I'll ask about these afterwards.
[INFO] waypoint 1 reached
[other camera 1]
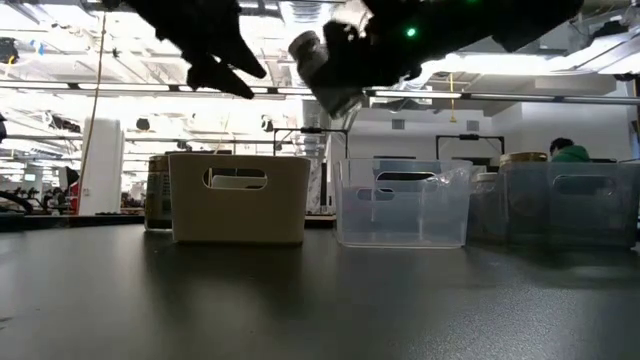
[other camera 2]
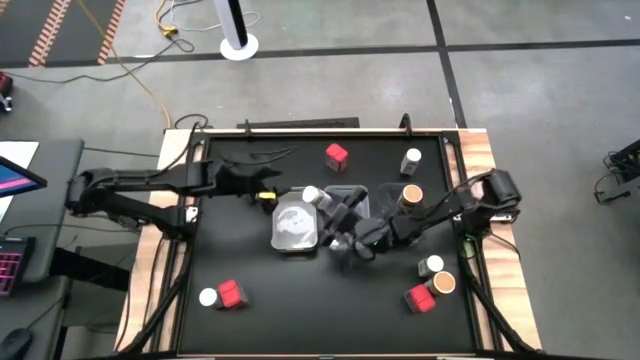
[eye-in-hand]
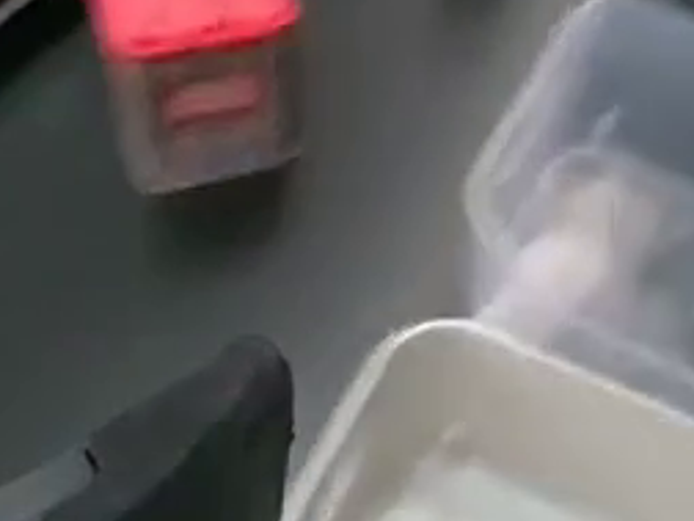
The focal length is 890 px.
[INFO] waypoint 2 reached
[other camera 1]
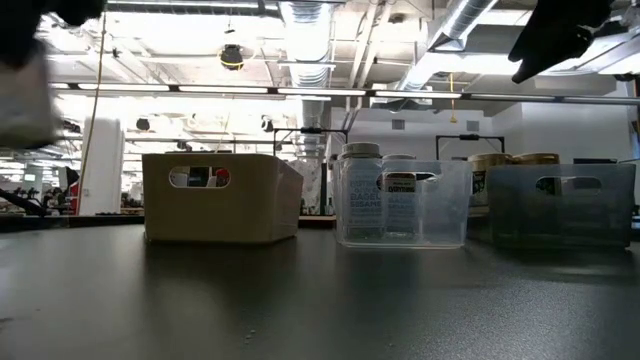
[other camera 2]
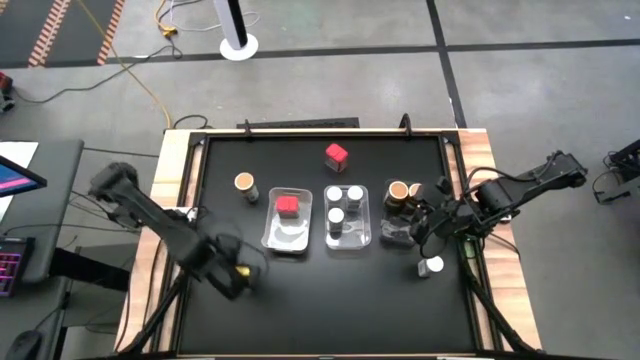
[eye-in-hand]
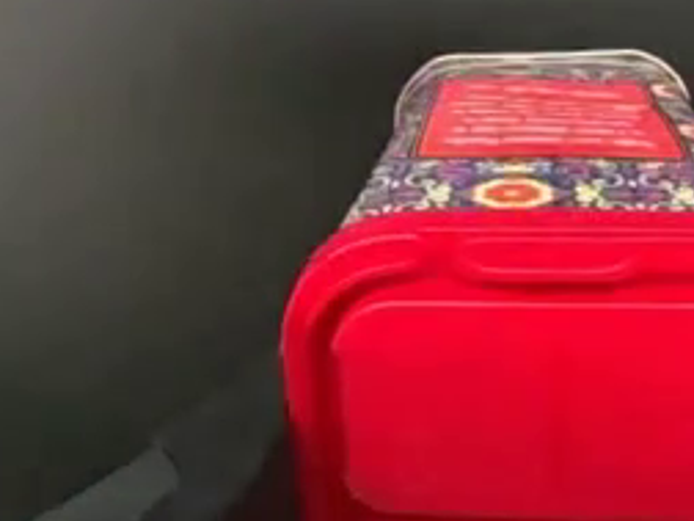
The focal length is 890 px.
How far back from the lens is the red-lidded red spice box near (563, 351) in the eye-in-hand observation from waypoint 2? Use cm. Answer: Roughly 6.7 cm from the viewpoint.
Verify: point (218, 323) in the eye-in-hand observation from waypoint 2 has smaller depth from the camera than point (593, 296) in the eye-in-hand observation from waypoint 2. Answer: no
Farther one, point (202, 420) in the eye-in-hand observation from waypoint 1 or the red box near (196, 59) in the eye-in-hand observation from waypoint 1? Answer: I think the red box near (196, 59) in the eye-in-hand observation from waypoint 1.
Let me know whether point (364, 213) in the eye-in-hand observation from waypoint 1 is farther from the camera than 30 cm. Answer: yes
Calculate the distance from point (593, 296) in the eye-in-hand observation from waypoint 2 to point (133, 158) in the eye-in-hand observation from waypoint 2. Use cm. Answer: That's roughly 17.4 cm.
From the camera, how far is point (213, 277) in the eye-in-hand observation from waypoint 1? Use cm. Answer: 36.0 cm, roughly.
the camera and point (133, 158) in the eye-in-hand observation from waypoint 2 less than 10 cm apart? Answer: no
